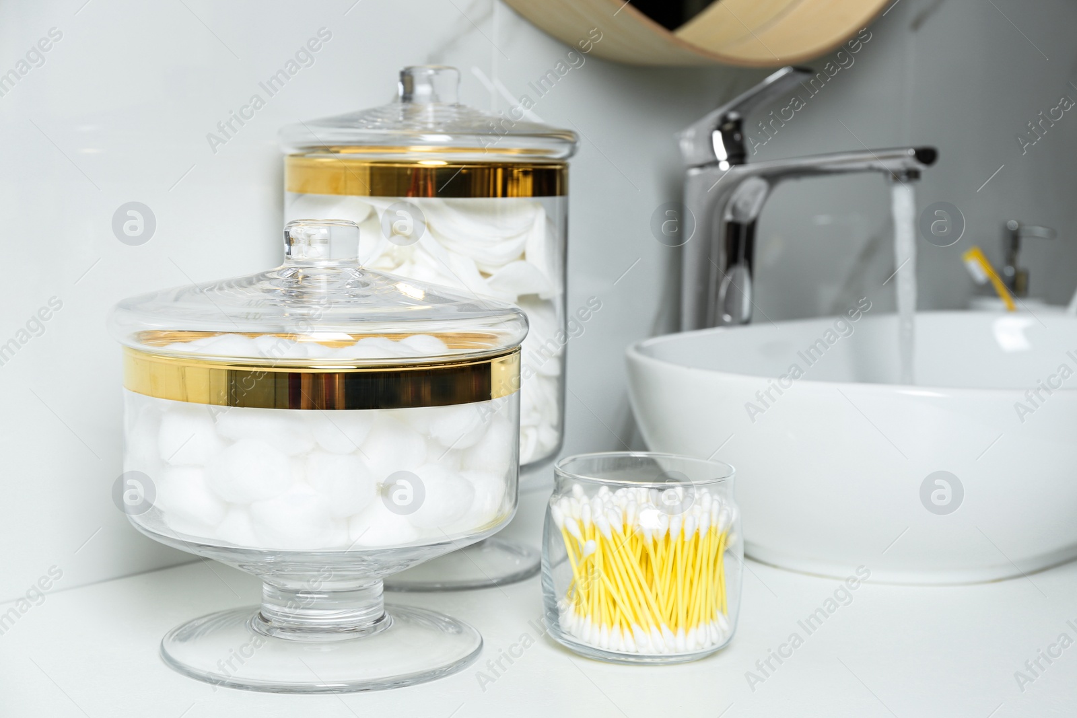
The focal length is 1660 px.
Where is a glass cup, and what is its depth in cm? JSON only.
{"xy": [641, 558], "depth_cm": 83.9}
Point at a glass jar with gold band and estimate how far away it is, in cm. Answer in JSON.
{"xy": [457, 242], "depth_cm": 92.8}
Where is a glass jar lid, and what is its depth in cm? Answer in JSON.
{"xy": [319, 336], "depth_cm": 75.2}
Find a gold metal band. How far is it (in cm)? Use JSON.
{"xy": [321, 382], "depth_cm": 74.9}
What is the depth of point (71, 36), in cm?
88.2
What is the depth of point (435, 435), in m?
0.78
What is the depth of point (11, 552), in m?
0.90
